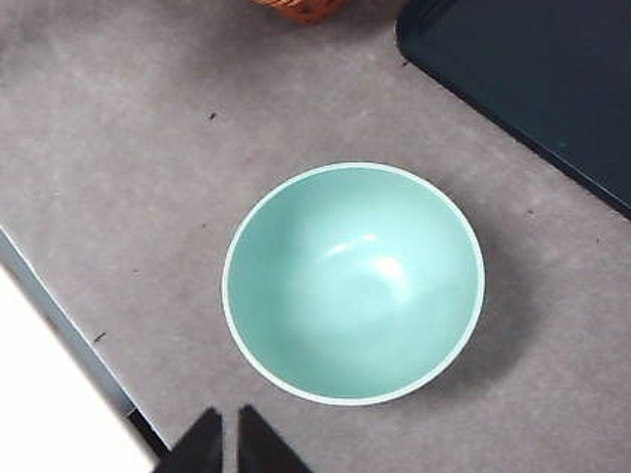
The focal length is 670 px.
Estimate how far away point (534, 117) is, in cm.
37.0
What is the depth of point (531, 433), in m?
0.319
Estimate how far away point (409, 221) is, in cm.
34.8
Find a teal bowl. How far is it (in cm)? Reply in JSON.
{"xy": [352, 281], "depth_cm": 36.8}
